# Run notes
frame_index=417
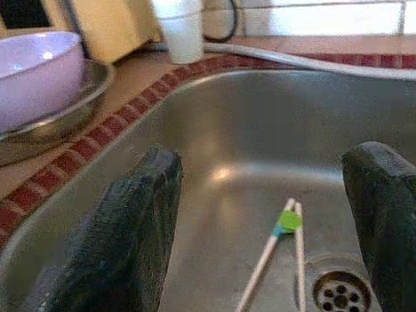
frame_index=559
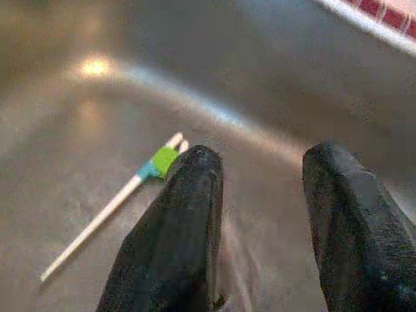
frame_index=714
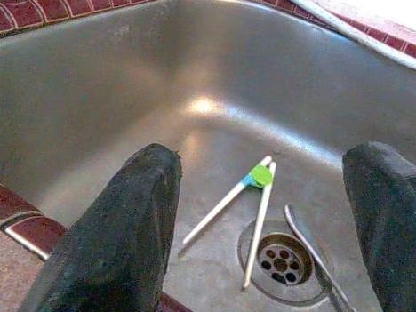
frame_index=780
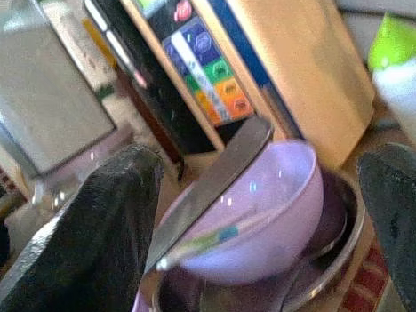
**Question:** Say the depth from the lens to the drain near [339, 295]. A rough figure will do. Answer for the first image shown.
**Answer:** 33 cm

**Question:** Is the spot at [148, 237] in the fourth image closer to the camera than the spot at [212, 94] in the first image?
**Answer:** yes

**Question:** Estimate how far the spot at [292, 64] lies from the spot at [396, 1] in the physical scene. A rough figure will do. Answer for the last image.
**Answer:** 15 cm

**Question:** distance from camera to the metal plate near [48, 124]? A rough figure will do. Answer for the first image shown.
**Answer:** 27 cm

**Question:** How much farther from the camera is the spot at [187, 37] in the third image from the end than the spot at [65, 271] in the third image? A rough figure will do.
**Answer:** 24 cm

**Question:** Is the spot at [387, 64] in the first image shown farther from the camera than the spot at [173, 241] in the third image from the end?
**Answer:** yes

